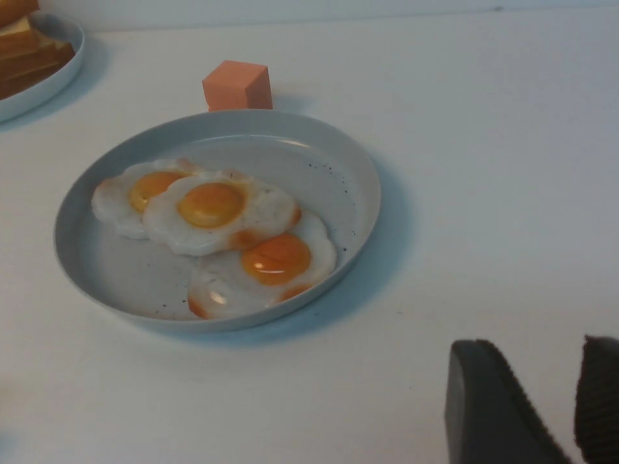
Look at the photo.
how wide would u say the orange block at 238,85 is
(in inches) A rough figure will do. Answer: 2
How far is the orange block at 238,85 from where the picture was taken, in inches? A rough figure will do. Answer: 16
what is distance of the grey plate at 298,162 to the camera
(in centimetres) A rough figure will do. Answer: 38
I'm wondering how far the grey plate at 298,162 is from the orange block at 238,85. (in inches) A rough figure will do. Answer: 3
